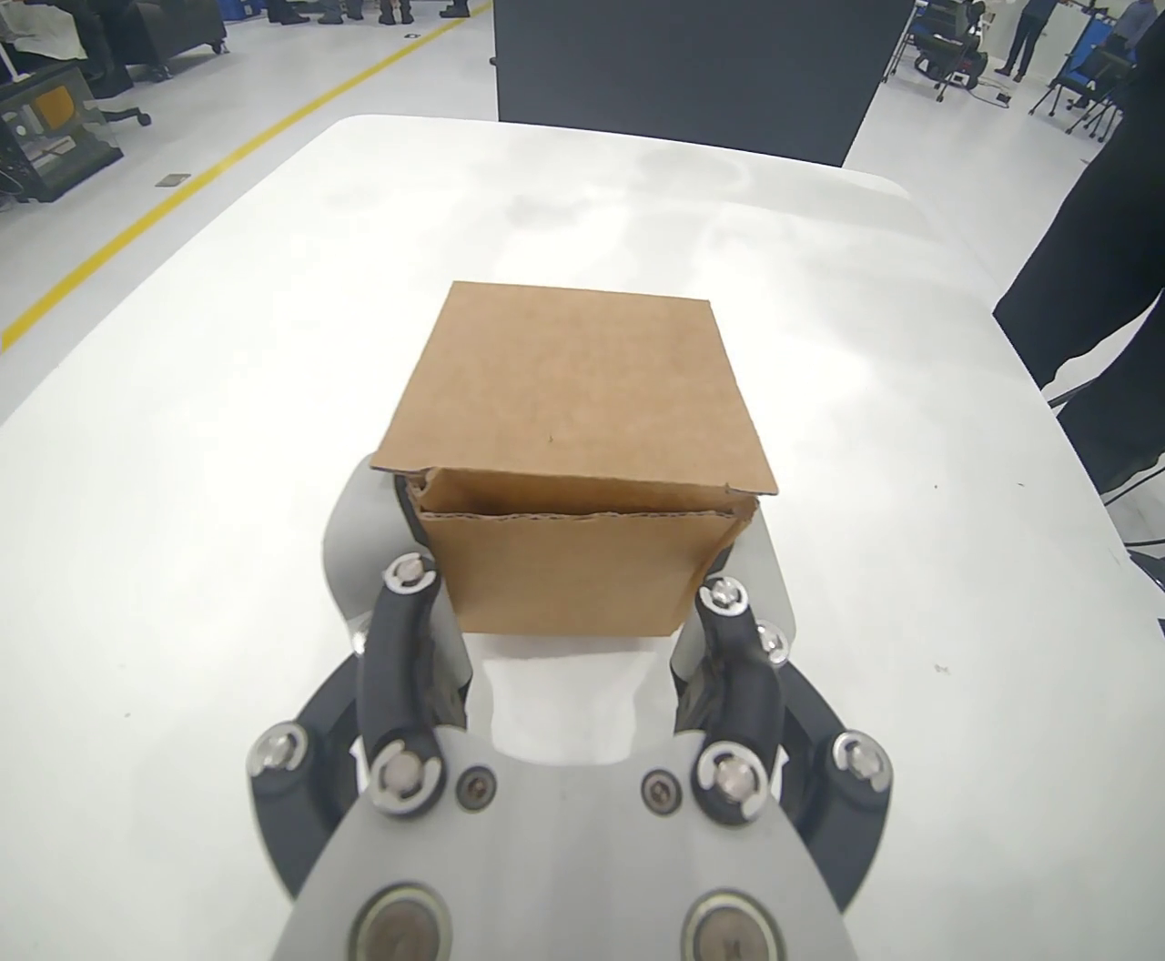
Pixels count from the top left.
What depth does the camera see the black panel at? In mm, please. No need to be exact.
Roughly 788 millimetres
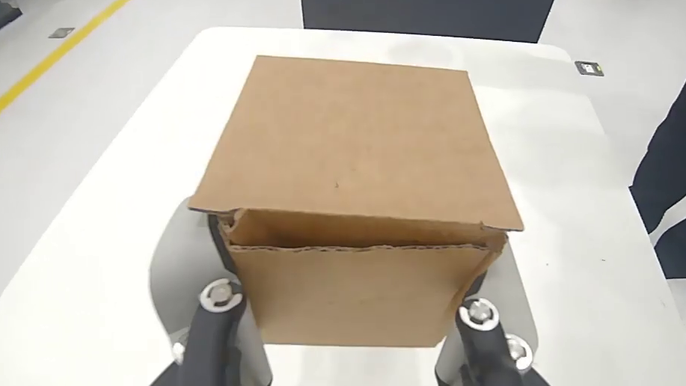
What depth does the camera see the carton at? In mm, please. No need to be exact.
Roughly 101 millimetres
